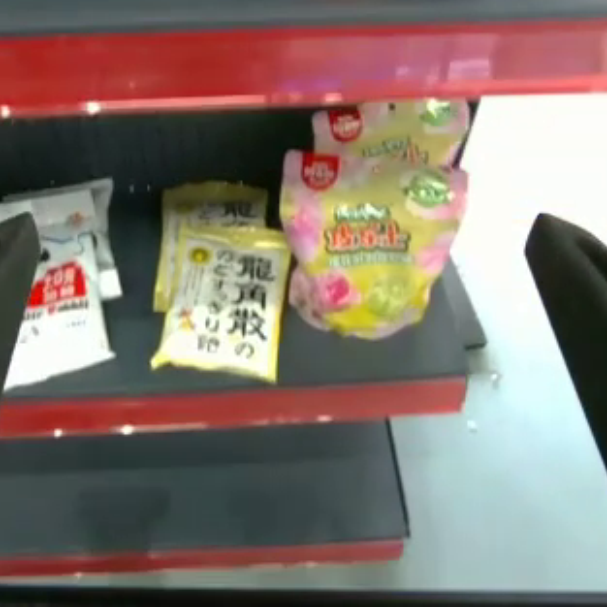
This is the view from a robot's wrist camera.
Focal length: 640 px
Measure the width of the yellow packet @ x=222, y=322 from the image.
~4.6 inches
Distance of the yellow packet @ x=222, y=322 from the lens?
~27.1 inches
